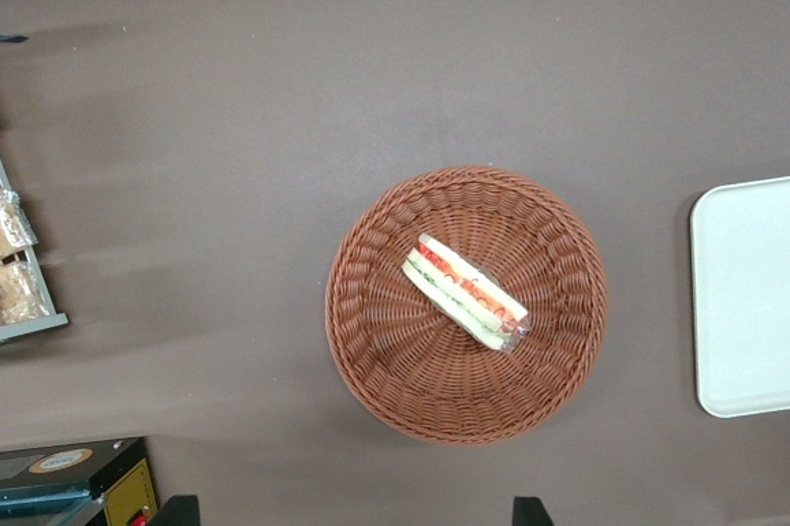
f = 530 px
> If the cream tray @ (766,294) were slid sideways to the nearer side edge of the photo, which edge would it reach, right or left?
right
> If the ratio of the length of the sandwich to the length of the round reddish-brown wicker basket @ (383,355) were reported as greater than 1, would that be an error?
yes
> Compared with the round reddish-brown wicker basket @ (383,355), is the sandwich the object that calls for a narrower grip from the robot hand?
yes
